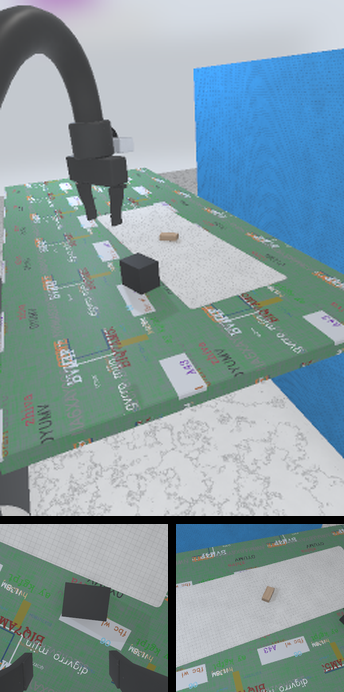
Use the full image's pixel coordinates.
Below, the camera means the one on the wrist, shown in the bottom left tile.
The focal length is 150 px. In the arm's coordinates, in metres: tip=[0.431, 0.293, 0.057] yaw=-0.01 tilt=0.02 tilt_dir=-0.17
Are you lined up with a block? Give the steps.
Block: at (86, 601)
Going straight down, the gripper lands at: (68, 630)
Offset right in the image ~ 0.026 m
Offset up in the image ~ 0.049 m
Image right, in the arm's axes = (cos(yaw), sin(yaw)) = (cos(-0.01), sin(-0.01)) = (1.000, -0.010)
Image up, in the arm's axes = (-sin(yaw), cos(yaw)) = (0.010, 1.000)
Move = offset right * image right + offset up * image up = 0.026 * (1.000, -0.010) + 0.049 * (0.010, 1.000) = (0.026, 0.049) m
Target = tip + move = (0.431, 0.293) + (0.026, 0.049) = (0.457, 0.342) m
Distance to move = sqrt(0.026**2 + 0.049**2) = 0.055 m
Lined up (within 0.02 m)? 0.055 >= 0.02, so no
